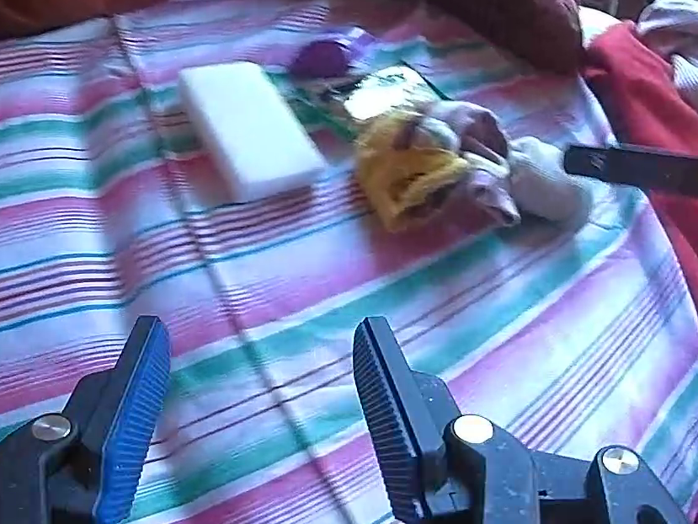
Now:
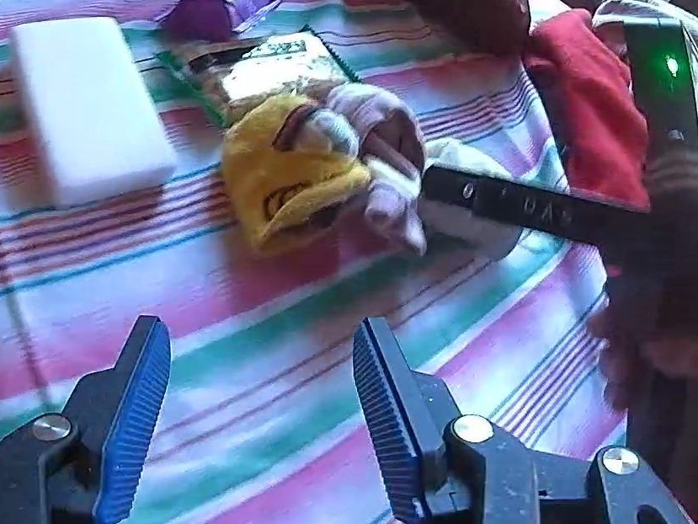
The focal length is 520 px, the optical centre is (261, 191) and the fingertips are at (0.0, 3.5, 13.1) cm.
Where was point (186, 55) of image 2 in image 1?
[314, 89]
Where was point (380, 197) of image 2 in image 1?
[479, 178]
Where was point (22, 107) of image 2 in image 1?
[197, 132]
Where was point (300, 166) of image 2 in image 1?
[415, 160]
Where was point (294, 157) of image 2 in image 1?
[410, 154]
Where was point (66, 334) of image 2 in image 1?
[255, 293]
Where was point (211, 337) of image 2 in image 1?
[361, 293]
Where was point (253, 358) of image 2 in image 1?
[395, 307]
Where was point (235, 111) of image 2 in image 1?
[359, 127]
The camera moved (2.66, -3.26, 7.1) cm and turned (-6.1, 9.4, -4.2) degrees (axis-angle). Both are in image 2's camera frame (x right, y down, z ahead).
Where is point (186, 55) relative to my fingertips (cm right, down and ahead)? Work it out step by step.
Same point in image 1: (314, 89)
Lens distortion: too large to triangulate
Estimated depth ≈ 27.1 cm
Right of the camera ≈ -4.0 cm
Down from the camera ≈ -7.3 cm
Offset = (right, down, depth) - fingertips = (-4.0, -7.3, 27.1) - (0.0, 3.5, 13.1) = (-4.0, -10.8, 14.0) cm
Between the fingers? no
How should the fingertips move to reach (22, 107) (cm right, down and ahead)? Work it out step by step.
Same point in image 1: (197, 132)
Lens distortion: too large to triangulate
Estimated depth ≈ 21.1 cm
Right of the camera ≈ -10.6 cm
Down from the camera ≈ -3.7 cm
Offset = (right, down, depth) - fingertips = (-10.6, -3.7, 21.1) - (0.0, 3.5, 13.1) = (-10.6, -7.2, 8.0) cm
Between the fingers? no
